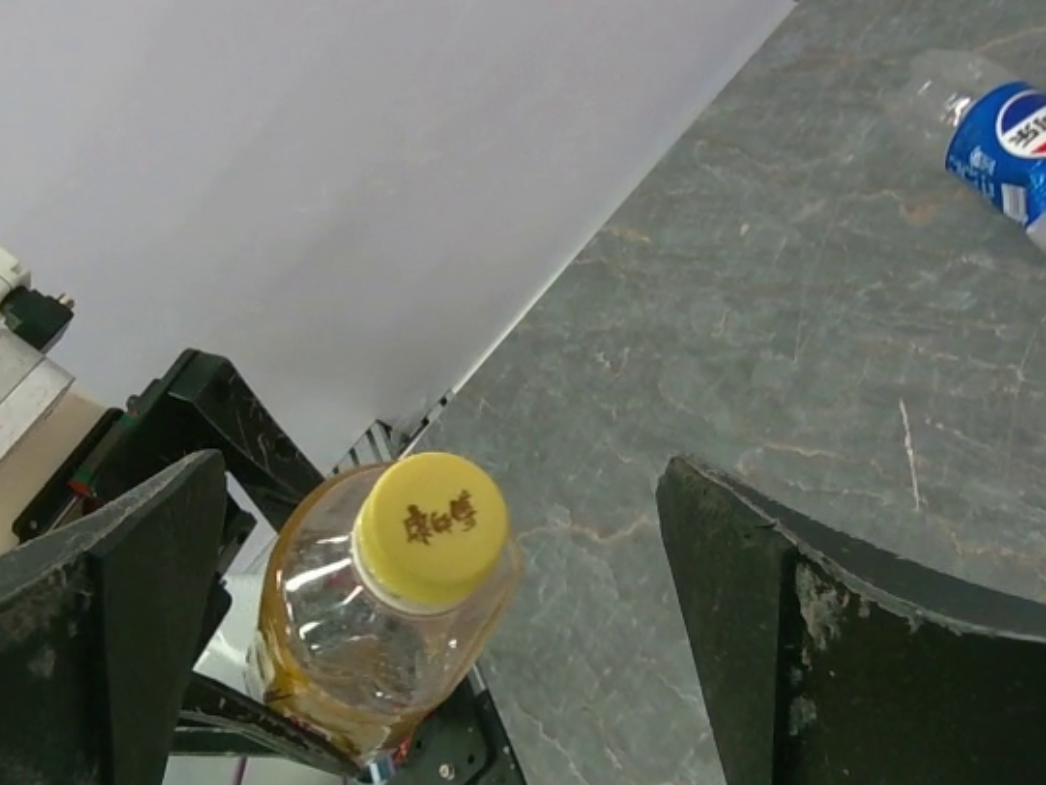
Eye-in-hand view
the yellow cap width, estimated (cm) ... 2.8
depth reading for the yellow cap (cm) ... 15.3
